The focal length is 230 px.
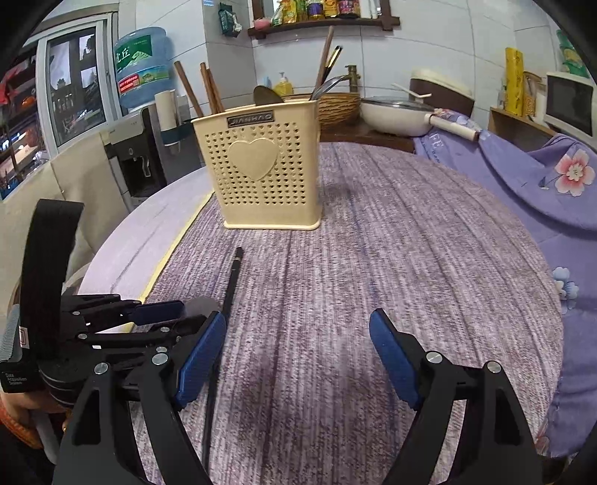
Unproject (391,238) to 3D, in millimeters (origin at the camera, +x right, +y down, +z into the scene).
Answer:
(111, -16, 259)

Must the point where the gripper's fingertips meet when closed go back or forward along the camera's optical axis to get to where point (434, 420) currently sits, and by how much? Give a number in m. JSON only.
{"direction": "back", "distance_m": 0.089}

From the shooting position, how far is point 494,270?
0.645 feet

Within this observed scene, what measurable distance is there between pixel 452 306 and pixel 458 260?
72 millimetres

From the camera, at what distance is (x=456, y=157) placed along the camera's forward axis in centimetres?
55.5

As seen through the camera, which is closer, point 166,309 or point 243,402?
point 243,402

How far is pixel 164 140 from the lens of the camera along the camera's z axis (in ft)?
2.423

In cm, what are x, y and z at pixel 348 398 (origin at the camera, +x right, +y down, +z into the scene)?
(3.5, 10.2, 13.3)

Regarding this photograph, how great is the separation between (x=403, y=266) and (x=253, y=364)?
0.172 meters

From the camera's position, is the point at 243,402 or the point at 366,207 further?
the point at 366,207

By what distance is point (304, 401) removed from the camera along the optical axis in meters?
0.135

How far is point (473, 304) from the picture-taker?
0.561 ft

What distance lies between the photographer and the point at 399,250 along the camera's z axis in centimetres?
24.2

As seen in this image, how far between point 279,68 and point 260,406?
4.499 feet

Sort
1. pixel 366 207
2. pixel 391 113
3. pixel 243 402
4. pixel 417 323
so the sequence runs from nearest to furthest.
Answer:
pixel 243 402
pixel 417 323
pixel 366 207
pixel 391 113

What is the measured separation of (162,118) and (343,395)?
0.995 m

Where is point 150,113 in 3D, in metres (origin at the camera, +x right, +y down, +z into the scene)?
(-0.585, -0.547, 0.642)

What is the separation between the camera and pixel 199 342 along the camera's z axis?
0.270 ft

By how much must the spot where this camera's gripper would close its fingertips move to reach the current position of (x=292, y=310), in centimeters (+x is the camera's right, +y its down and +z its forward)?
(-0.6, 1.5, 6.9)

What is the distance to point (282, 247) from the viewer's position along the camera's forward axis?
0.265 m

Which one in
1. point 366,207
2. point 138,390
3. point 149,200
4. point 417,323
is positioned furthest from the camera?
point 149,200

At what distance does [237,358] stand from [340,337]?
0.084 metres

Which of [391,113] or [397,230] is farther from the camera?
[391,113]

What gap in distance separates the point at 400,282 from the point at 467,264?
9.7 centimetres

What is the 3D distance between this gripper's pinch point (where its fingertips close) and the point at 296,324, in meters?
0.062

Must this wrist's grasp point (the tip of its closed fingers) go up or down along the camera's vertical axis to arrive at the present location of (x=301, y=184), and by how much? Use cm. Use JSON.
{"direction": "up", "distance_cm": 11.1}

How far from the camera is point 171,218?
356 mm
